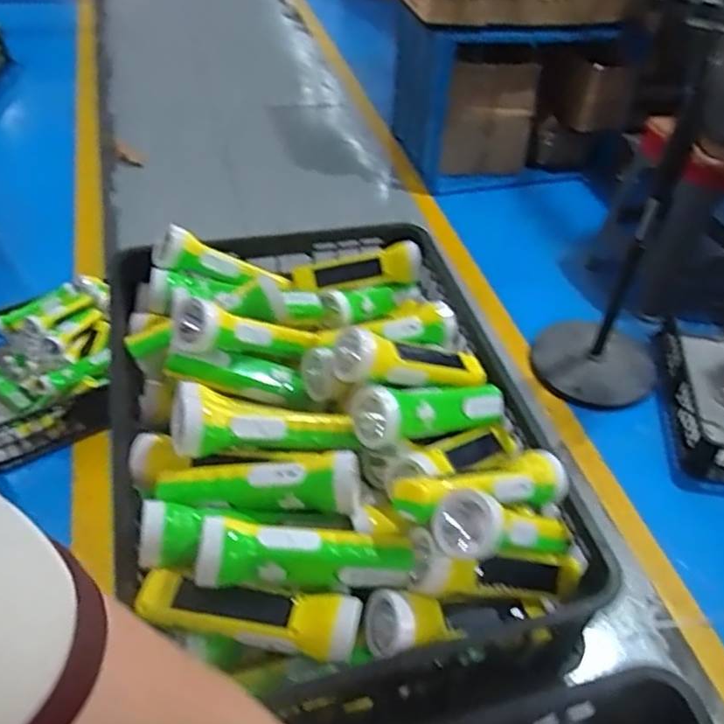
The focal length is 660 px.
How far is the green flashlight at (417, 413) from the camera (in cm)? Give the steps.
Opposite edges: (347, 414), (504, 412)
Real span ≈ 15.7 cm
Span in the image = √((504 - 347)² + (414 - 412)²) = 157 px
Distance = focal length × real span / span in the image = 660 × 15.7 / 157 = 66.0 cm
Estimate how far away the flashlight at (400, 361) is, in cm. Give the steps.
Opposite edges: (333, 358), (479, 362)
Real span ≈ 15.2 cm
Span in the image = √((479 - 333)² + (362 - 358)²) = 146 px
Distance = focal length × real span / span in the image = 660 × 15.2 / 146 = 68.7 cm
